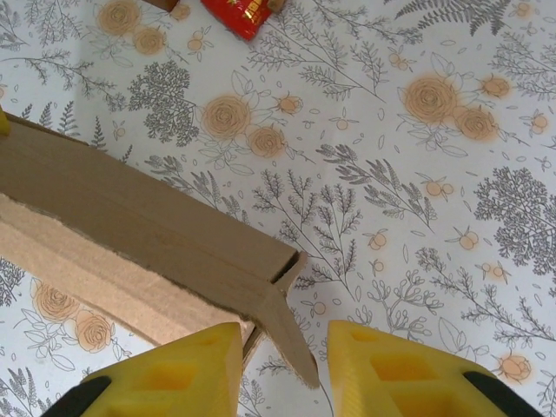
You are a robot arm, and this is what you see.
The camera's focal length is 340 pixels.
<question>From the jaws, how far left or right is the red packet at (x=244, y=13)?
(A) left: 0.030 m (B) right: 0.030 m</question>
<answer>A</answer>
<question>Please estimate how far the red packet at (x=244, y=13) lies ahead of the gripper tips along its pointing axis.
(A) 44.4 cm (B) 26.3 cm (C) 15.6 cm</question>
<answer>B</answer>
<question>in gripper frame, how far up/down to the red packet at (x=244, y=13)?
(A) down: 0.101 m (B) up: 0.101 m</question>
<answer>B</answer>
